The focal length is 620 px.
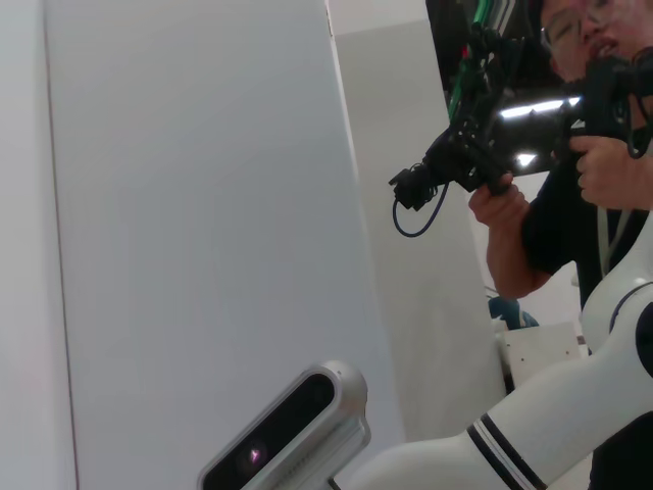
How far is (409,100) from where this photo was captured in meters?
2.39

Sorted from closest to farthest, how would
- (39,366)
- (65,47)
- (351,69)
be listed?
(39,366) < (65,47) < (351,69)

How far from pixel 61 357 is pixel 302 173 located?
0.36 m

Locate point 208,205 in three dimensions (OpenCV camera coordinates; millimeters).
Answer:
(-140, -53, 782)

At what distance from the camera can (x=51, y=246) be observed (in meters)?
0.76

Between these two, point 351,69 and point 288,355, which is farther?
point 351,69

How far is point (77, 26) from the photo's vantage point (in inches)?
32.61

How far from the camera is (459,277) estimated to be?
2.21m

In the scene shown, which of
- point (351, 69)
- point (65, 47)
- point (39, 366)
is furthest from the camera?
point (351, 69)

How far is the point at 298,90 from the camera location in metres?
0.81

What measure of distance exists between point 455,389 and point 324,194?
1.53 m

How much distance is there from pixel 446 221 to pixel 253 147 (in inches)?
61.38

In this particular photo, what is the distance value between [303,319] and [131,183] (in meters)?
0.28

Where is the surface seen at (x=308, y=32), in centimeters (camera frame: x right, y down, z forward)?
(-1.5, -28.4, 82.3)

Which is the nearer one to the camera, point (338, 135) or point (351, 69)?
point (338, 135)

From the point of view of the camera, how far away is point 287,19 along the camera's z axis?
82.6cm

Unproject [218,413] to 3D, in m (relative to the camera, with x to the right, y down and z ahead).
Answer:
(-0.118, 0.195, 0.730)

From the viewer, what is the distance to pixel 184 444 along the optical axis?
724 mm

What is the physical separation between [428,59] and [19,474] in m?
2.16

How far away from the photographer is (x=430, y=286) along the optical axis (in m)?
2.21

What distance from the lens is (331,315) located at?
75.1 cm

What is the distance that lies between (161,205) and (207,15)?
0.26m
